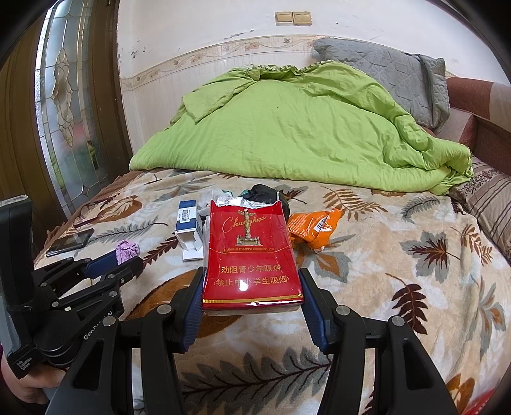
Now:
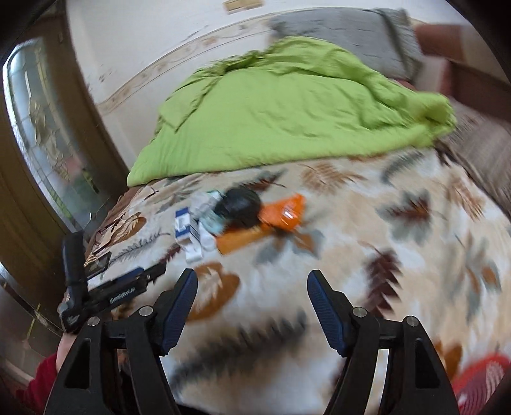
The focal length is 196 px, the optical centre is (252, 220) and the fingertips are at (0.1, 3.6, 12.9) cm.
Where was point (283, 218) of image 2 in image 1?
[312, 231]
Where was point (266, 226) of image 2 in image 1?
[291, 236]
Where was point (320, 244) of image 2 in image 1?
[347, 267]
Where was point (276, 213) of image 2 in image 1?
[306, 223]
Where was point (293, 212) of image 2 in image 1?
[326, 226]
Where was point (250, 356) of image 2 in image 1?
[258, 388]
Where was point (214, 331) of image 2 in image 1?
[211, 356]
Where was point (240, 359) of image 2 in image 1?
[245, 391]
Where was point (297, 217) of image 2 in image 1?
[329, 232]
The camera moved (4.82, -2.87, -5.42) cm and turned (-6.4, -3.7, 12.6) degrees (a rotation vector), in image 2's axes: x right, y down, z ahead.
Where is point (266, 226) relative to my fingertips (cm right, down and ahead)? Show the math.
Same point in image 1: (291, 236)
Lens distortion: small
With the camera's turn undone = (291, 236) rotated by (6.4, 3.7, -12.6) degrees = (304, 204)
Shift in x = 304 - 266 = 38 px
Pixels from centre = 304 - 252 = 52 px
Depth = (focal length × move right - pixels from centre × move ahead) / shift = (196 × 4.82 - 52 × (-5.42)) / 38 = (944.72 - (-281.84)) / 38 = 1226.56 / 38 = 32.3 cm
Right of the camera = (x - centre x) × depth / focal length = (266 - 252) × 32.3 / 196 = 2.3 cm
Down from the camera = (y - centre y) × depth / focal length = (226 - 220) × 32.3 / 196 = 1.0 cm
Offset = (right, down, depth) - fingertips = (2.3, 1.0, 32.3) - (0.1, 3.6, 12.9) = (2.2, -2.6, 19.4) cm
If I closed now, would that point be between the fingertips? no
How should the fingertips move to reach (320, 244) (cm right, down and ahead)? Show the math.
Same point in image 1: (347, 267)
Lens distortion: too large to triangulate
Depth by eye ≈ 29.0 cm
Right of the camera ≈ 10.6 cm
Down from the camera ≈ 3.6 cm
Offset = (right, down, depth) - fingertips = (10.6, 3.6, 29.0) - (0.1, 3.6, 12.9) = (10.5, 0.0, 16.1) cm
If I closed now, would that point be between the fingertips? no
